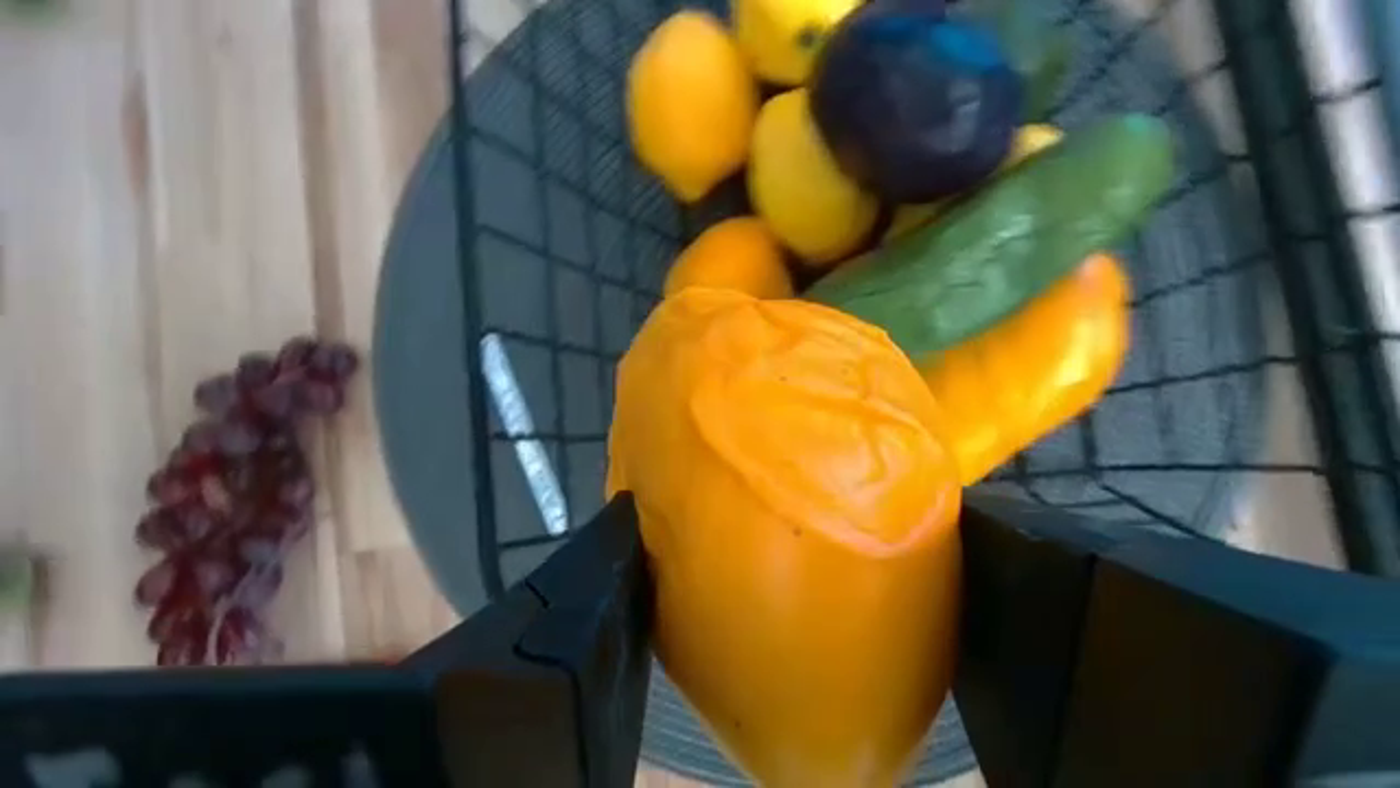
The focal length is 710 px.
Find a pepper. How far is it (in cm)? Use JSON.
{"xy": [779, 460], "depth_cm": 8.4}
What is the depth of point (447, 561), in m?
0.318
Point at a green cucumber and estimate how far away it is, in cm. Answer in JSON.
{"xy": [935, 285], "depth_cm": 20.7}
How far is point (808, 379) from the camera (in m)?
0.093
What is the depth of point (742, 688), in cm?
8.2
